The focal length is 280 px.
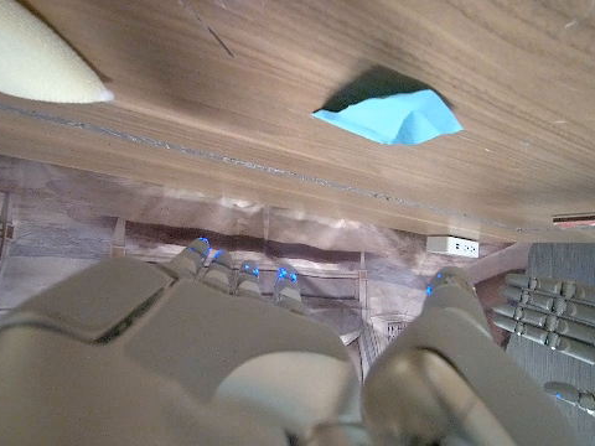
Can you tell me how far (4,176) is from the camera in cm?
43.6

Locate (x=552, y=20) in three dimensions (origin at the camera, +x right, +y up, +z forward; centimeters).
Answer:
(10.2, 7.5, 11.9)

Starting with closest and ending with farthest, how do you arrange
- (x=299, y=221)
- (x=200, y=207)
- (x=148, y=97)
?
(x=148, y=97) < (x=200, y=207) < (x=299, y=221)

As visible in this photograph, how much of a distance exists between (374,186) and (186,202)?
362 millimetres

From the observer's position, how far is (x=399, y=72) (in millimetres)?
156

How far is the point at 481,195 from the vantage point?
1.224 ft

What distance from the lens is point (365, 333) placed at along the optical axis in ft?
2.333

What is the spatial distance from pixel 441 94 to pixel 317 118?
0.268ft

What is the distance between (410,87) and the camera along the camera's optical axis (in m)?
0.168

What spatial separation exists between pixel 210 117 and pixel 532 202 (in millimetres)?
421

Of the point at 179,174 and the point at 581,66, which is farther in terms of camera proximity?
the point at 179,174

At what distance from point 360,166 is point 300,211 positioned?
34.4 centimetres

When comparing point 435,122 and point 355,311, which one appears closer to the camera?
point 435,122

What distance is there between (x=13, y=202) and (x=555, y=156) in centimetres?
71.8

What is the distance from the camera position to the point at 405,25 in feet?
0.413

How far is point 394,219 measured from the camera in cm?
63.7

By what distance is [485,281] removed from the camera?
926 millimetres

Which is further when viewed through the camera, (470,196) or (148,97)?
(470,196)

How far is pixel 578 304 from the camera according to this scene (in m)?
0.351

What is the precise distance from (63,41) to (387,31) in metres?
0.172

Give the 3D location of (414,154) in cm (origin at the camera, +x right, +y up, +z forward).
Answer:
(10.8, 5.9, 26.4)

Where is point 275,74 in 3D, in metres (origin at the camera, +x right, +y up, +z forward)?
(-0.013, 0.081, 0.166)

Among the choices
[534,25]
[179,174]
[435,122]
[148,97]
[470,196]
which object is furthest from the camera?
[179,174]
